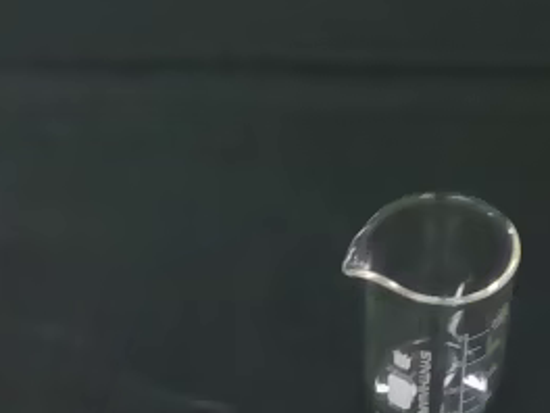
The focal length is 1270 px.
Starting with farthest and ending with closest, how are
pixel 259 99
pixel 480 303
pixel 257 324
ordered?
pixel 259 99, pixel 257 324, pixel 480 303

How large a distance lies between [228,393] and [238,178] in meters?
0.146

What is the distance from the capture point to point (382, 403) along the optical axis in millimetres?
590

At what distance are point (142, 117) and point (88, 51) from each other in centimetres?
7.5

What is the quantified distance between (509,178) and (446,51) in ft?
0.396

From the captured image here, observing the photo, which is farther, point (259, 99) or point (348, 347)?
point (259, 99)

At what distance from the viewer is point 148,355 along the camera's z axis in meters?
0.628

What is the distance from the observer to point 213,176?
716 millimetres

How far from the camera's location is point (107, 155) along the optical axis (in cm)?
73.2

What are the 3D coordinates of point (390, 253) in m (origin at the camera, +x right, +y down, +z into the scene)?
(0.052, 0.022, 0.578)

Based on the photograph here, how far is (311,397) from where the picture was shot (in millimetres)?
605

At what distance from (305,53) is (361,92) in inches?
2.03

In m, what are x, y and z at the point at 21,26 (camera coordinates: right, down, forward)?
(-0.158, -0.114, 0.822)

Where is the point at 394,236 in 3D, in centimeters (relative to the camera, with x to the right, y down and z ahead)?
(5.4, 1.4, 57.6)

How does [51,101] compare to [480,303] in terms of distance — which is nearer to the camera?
[480,303]

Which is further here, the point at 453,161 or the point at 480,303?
the point at 453,161

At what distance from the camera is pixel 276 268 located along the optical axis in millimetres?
665

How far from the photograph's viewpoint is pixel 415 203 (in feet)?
1.878

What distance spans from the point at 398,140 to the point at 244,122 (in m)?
0.091

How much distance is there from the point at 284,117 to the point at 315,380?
193mm

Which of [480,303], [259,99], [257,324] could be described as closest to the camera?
[480,303]

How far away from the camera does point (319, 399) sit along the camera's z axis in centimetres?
60.3

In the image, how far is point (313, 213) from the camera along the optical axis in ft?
2.266
